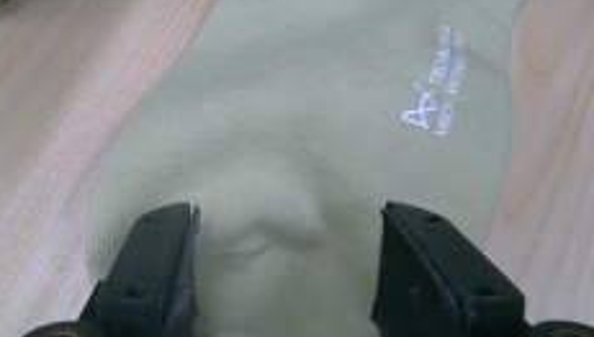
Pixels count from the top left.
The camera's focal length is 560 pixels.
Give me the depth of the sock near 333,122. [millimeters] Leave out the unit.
105
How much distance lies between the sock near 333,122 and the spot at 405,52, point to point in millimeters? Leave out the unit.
33
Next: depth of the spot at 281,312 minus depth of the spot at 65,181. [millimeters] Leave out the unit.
-24
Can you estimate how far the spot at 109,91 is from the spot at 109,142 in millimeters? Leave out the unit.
14
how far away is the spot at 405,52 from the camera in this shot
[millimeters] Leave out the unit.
128
